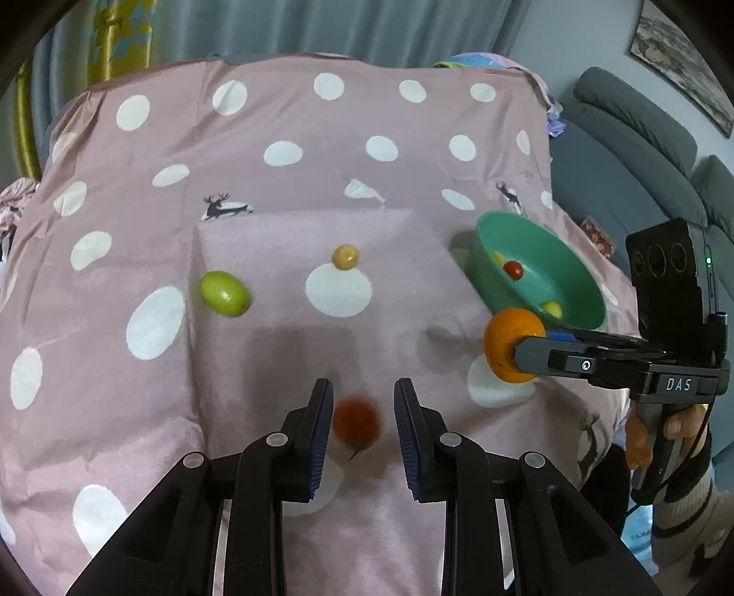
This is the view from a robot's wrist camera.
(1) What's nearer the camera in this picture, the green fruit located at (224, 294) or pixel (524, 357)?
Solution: pixel (524, 357)
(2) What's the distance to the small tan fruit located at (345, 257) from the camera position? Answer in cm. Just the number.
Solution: 29.4
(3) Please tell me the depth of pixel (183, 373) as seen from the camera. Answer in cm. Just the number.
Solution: 17.1
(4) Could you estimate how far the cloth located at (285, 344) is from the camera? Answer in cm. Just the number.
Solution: 24.0
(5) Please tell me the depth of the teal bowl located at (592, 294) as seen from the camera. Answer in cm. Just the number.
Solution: 29.6
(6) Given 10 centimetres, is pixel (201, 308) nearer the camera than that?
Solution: no
